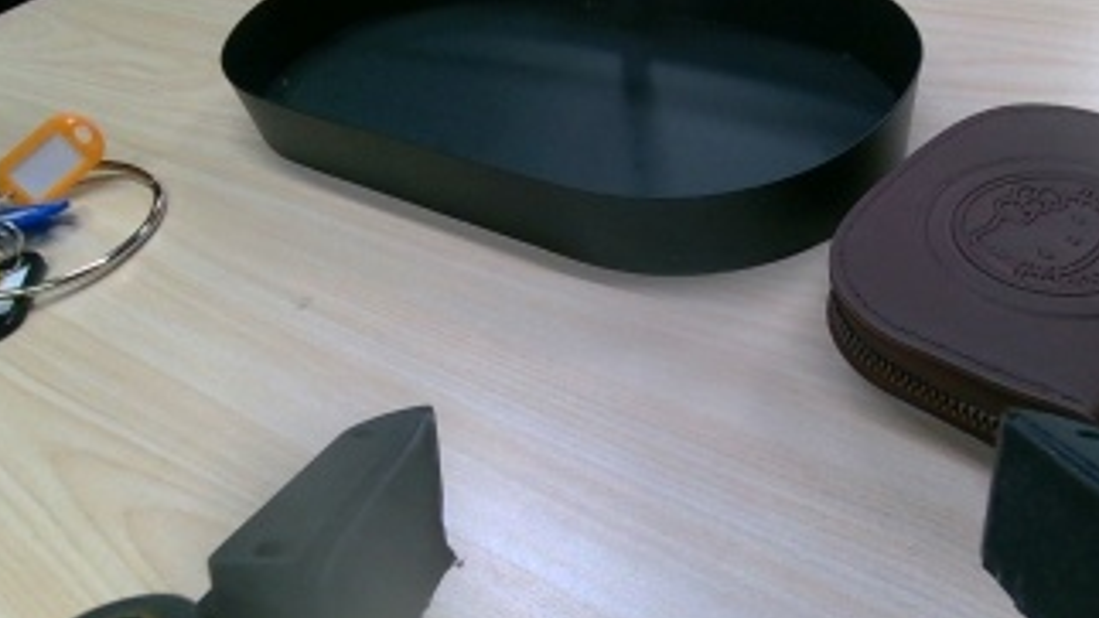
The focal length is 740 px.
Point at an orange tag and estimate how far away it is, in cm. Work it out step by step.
Position in the image: (59, 155)
Edges: (8, 196), (95, 124)
Size in pixels = √((95 - 8)² + (196 - 124)²) = 113 px
True size ≈ 4.5 cm
Distance = focal length · true size / size in pixels = 740 · 4.5 / 113 = 29.5 cm
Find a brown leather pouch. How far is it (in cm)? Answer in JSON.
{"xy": [1049, 257], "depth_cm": 18.1}
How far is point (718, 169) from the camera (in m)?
0.261
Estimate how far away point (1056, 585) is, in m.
0.081
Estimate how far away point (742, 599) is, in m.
0.164
